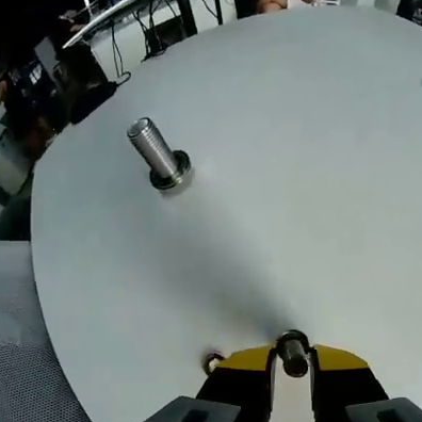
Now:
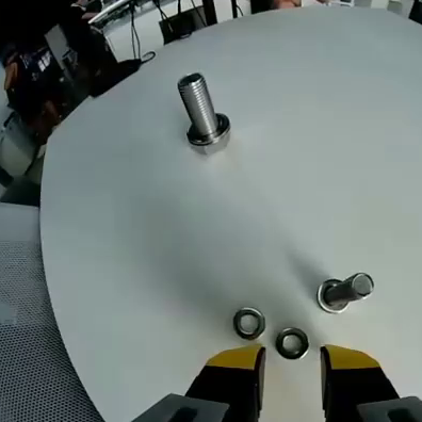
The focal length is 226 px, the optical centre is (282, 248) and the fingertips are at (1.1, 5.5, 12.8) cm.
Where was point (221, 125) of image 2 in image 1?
[180, 165]
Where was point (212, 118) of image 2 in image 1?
[171, 161]
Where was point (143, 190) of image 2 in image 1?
[117, 233]
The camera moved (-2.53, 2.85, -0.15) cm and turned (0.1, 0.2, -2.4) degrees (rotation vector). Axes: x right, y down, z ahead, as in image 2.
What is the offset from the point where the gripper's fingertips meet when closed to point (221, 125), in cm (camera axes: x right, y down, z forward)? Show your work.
Match in image 1: (180, 165)
Lens distortion: too large to triangulate
Depth by eye ≈ 14.8 cm
Right of the camera ≈ -4.6 cm
Down from the camera ≈ -9.3 cm
Offset = (right, down, depth) - fingertips = (-4.6, -9.3, 14.8) - (1.1, 5.5, 12.8) = (-5.7, -14.8, 2.0) cm
Between the fingers? no
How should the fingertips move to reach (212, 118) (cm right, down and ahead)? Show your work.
Match in image 1: (171, 161)
Lens distortion: too large to triangulate
Depth by eye ≈ 13.6 cm
Right of the camera ≈ -5.0 cm
Down from the camera ≈ -9.2 cm
Offset = (right, down, depth) - fingertips = (-5.0, -9.2, 13.6) - (1.1, 5.5, 12.8) = (-6.1, -14.7, 0.8) cm
Between the fingers? no
